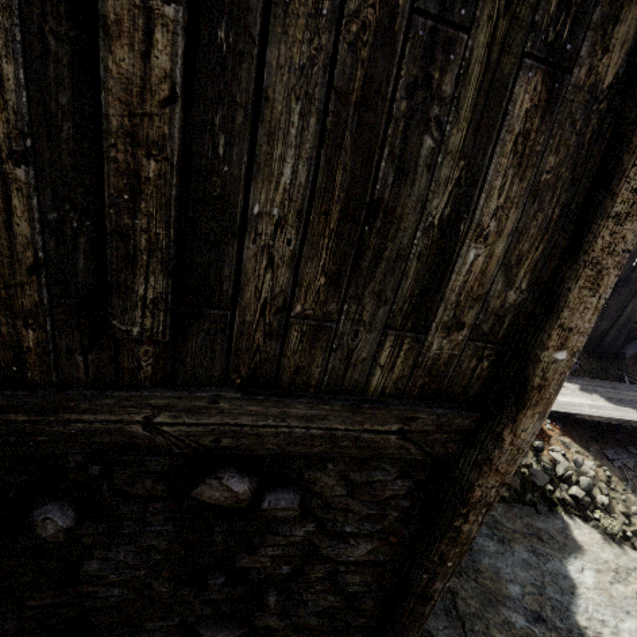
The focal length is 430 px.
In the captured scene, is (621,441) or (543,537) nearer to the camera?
(543,537)

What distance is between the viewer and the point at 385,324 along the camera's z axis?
2.08 metres

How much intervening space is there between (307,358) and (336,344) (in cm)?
16

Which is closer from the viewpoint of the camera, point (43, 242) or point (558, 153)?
point (43, 242)

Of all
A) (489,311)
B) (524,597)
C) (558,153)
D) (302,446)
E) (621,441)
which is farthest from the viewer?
(621,441)

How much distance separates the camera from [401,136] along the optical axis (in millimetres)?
1570

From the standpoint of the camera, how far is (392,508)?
300 centimetres

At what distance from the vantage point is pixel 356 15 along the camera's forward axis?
1353 millimetres

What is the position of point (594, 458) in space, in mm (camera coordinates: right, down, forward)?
(4186, 2081, 6897)

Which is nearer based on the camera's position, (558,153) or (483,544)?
(558,153)

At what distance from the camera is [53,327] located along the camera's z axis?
176 cm

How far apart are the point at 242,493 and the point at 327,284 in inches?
52.2

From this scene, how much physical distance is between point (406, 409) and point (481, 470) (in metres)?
0.76

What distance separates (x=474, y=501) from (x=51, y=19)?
10.5 feet

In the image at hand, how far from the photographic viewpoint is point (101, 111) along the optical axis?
128 centimetres

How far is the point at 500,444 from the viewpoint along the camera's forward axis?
264 centimetres

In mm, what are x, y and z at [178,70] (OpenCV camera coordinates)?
(-429, -764, 1253)

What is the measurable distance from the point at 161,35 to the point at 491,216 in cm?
142

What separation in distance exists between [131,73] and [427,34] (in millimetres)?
991

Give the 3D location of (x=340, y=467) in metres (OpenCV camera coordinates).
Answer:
(0.13, 0.87, 2.67)

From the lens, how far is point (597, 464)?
22.4 feet

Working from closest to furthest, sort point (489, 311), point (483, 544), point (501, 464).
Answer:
point (489, 311), point (501, 464), point (483, 544)

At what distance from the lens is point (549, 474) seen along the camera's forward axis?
20.9 feet
